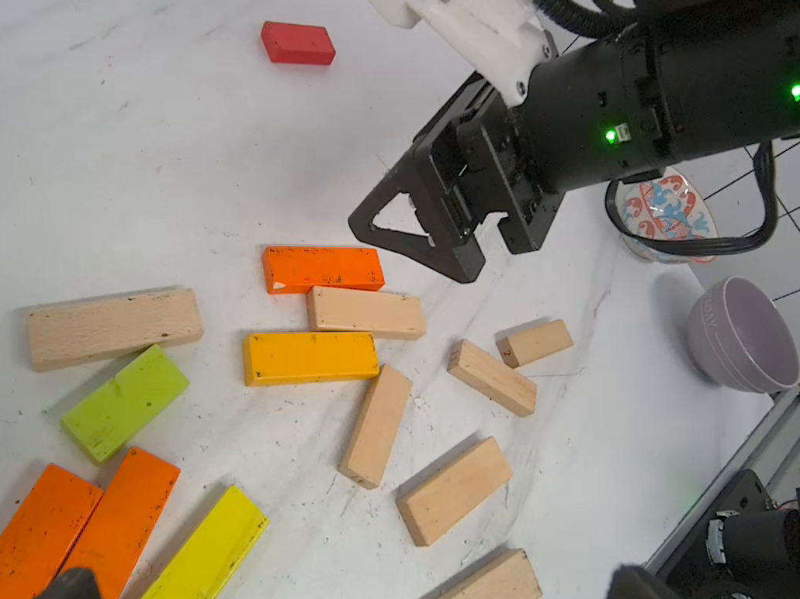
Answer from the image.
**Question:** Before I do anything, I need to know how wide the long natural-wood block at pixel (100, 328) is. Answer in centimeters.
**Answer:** ~3.2 cm

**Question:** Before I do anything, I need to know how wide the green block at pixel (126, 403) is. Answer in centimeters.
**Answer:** ~3.0 cm

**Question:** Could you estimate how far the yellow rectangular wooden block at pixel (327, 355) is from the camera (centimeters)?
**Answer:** ~34.6 cm

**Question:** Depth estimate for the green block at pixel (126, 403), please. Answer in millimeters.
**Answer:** ~278 mm

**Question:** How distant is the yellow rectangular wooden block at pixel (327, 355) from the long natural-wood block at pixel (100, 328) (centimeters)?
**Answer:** ~13.8 cm

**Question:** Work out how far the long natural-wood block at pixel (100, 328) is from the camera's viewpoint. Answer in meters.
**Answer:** ~0.288 m

